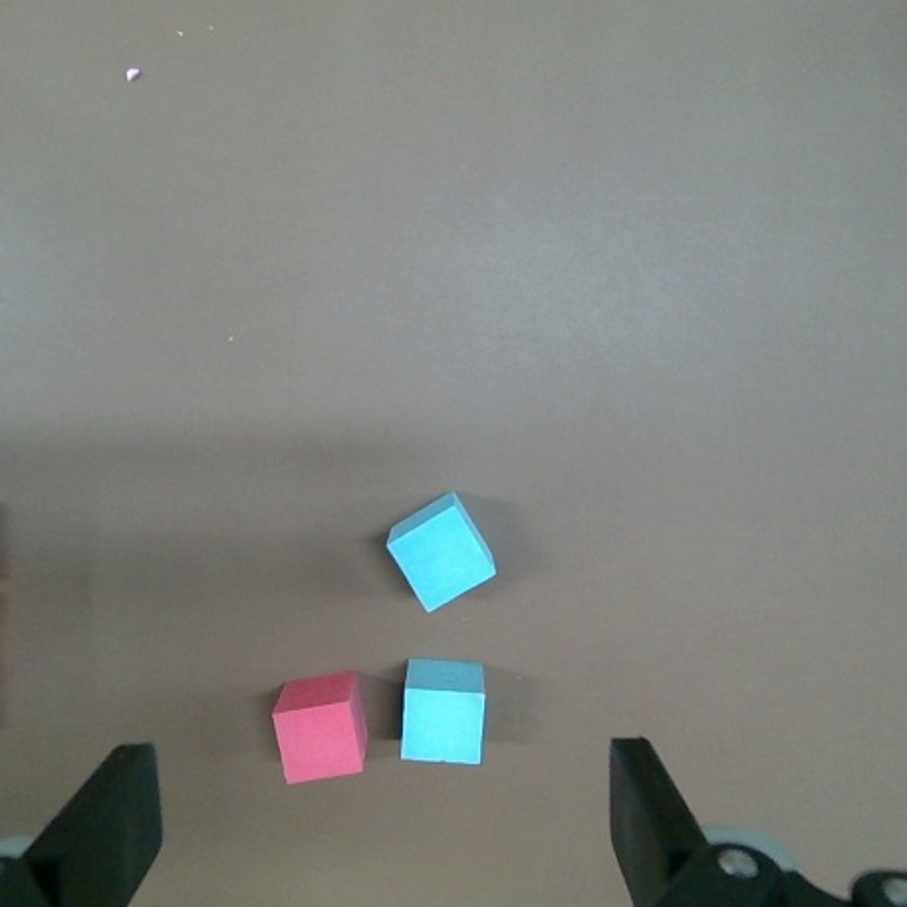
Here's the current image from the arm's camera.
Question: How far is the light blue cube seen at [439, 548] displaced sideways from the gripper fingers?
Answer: 16 millimeters to the right.

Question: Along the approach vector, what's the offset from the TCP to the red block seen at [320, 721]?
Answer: Around 402 millimeters.

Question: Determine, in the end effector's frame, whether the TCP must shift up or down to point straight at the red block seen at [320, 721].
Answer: Down.

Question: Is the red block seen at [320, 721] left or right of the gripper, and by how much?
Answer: 74 millimeters to the left.

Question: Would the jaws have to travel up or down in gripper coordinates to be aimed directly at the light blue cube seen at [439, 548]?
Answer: Down.

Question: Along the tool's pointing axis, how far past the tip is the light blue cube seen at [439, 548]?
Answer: Around 395 millimeters.

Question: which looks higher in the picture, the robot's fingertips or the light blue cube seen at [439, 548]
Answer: The light blue cube seen at [439, 548].

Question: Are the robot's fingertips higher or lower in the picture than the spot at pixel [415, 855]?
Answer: Higher.

